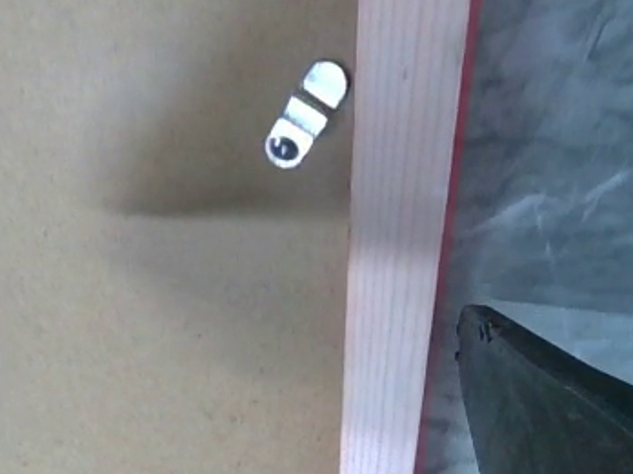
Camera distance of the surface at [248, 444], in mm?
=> 201 mm
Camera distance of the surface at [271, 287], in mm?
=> 174 mm
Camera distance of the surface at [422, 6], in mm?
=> 121 mm
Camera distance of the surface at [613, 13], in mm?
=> 127 mm
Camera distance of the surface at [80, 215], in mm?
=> 173 mm
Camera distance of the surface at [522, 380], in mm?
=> 116 mm
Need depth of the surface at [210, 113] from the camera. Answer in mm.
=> 152 mm
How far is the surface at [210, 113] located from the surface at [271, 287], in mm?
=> 43 mm
